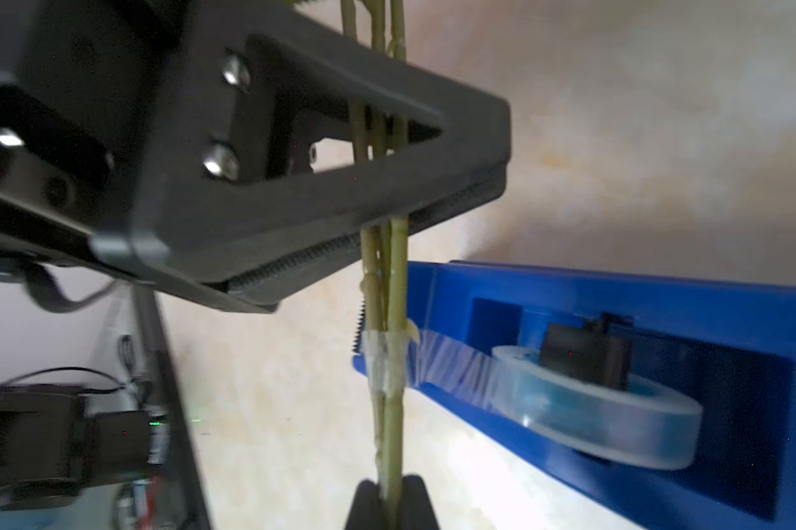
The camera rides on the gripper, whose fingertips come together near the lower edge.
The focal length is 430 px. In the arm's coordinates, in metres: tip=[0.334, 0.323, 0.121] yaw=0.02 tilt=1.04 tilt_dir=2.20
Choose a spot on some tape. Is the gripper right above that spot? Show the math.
Tape: at (592, 415)
Spot straight below the gripper: (588, 468)
Error right in the image ≈ 0.034 m
Error up in the image ≈ 0.018 m
Image right, in the arm's axes = (cos(yaw), sin(yaw)) = (cos(0.02), sin(0.02)) = (1.000, 0.020)
Image up, in the arm's axes = (-sin(yaw), cos(yaw)) = (-0.020, 1.000)
Move = error right × image right + error up × image up = 0.034 × (1.000, 0.020) + 0.018 × (-0.020, 1.000) = (0.034, 0.019) m
Target = tip + move = (0.334, 0.323) + (0.034, 0.019) = (0.368, 0.342) m
Distance to move = √(0.034² + 0.019²) = 0.039 m
Lined up (within 0.02 m)? 0.039 ≥ 0.02, so no
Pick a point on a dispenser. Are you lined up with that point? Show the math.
Dispenser: at (790, 521)
Spot straight below the gripper: (588, 468)
Error right in the image ≈ 0.064 m
Error up in the image ≈ 0.001 m
Image right, in the arm's axes = (cos(yaw), sin(yaw)) = (cos(0.02), sin(0.02)) = (1.000, 0.020)
Image up, in the arm's axes = (-sin(yaw), cos(yaw)) = (-0.020, 1.000)
Move = error right × image right + error up × image up = 0.064 × (1.000, 0.020) + 0.001 × (-0.020, 1.000) = (0.064, 0.002) m
Target = tip + move = (0.334, 0.323) + (0.064, 0.002) = (0.398, 0.325) m
Distance to move = √(0.064² + 0.002²) = 0.064 m
Lined up (within 0.02 m)? 0.064 ≥ 0.02, so no
